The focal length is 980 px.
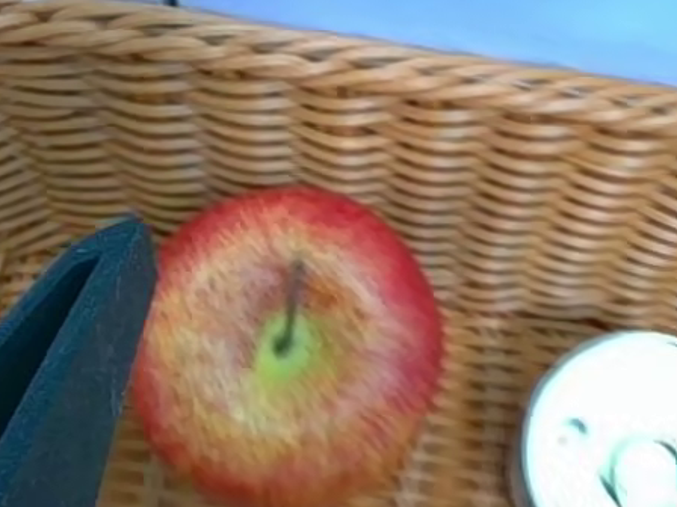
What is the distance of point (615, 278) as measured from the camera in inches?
11.30

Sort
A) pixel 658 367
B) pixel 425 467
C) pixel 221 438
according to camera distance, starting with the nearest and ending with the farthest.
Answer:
1. pixel 221 438
2. pixel 658 367
3. pixel 425 467

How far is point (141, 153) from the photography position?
267 millimetres

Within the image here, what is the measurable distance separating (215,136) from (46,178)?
51 mm

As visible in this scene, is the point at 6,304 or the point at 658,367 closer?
the point at 658,367

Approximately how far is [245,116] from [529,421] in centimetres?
10.6

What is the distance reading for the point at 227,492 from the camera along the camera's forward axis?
0.709 feet

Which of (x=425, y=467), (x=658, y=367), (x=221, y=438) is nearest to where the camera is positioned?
(x=221, y=438)

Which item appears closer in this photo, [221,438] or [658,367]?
[221,438]

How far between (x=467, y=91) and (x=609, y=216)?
5.9cm

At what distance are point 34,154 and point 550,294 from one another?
0.498 ft

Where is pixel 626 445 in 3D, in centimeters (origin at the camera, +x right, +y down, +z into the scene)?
(7.5, 5.0, 24.6)

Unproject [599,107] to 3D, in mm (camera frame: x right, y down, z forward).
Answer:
(65, -36, 239)

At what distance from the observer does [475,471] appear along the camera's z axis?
0.284m

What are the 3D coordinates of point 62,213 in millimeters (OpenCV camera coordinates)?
(-77, -11, 287)

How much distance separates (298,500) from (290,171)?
3.59 inches

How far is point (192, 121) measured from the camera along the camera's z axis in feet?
0.842

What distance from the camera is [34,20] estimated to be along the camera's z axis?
238mm

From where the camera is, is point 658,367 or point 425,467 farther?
point 425,467

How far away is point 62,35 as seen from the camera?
0.237m

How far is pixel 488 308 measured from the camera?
30.1cm

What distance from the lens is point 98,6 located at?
24.0 centimetres

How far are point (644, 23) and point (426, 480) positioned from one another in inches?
5.52
